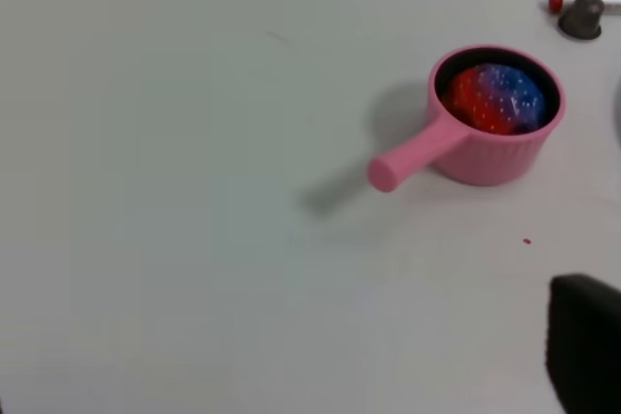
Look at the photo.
**Question:** Looking at the ball located at (499, 98), how wide is it in centimetres? Format: JSON
**Answer:** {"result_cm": 6.5}

**Question:** Next, the distance between the pan located at (484, 159) and the ball located at (499, 98). I need it in centimetres. Format: JSON
**Answer:** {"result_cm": 4.1}

